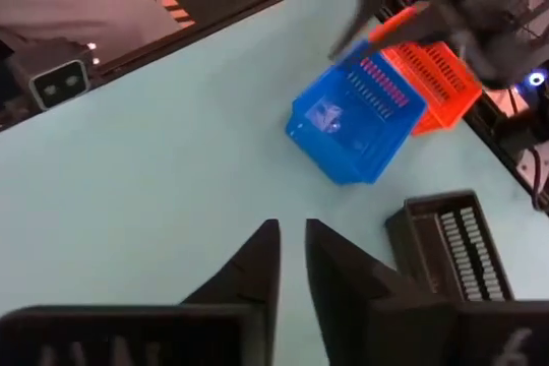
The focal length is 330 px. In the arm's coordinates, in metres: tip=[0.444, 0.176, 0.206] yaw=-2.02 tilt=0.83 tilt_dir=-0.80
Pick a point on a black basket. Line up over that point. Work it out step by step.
Black basket: pixel (438, 232)
Where the gripper would land: (196, 292)
Error right in the picture ≈ 0.295 m
Error up in the picture ≈ 0.081 m
Picture right, in the arm's axes = (cos(yaw), sin(yaw)) = (cos(-2.02), sin(-2.02)) = (-0.434, -0.901)
Picture up, in the arm's axes = (-sin(yaw), cos(yaw)) = (0.901, -0.434)
Move = error right · picture right + error up · picture up = 0.295 · (-0.434, -0.901) + 0.081 · (0.901, -0.434) = (-0.055, -0.301) m
Goal = tip + move = (0.444, 0.176) + (-0.055, -0.301) = (0.389, -0.125) m
Length of the move = √((-0.055)² + (-0.301)²) = 0.306 m
Lined up before the move (within 0.02 m)? 0.306 ≥ 0.02, so no
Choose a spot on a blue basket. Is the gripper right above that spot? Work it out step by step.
Blue basket: pixel (359, 108)
Where the gripper would land: (196, 292)
Error right in the picture ≈ 0.186 m
Error up in the picture ≈ 0.232 m
Picture right, in the arm's axes = (cos(yaw), sin(yaw)) = (cos(-2.02), sin(-2.02)) = (-0.434, -0.901)
Picture up, in the arm's axes = (-sin(yaw), cos(yaw)) = (0.901, -0.434)
Move = error right · picture right + error up · picture up = 0.186 · (-0.434, -0.901) + 0.232 · (0.901, -0.434) = (0.128, -0.268) m
Goal = tip + move = (0.444, 0.176) + (0.128, -0.268) = (0.572, -0.092) m
Length of the move = √(0.128² + (-0.268)²) = 0.297 m
Lined up (within 0.02 m)? 0.297 ≥ 0.02, so no
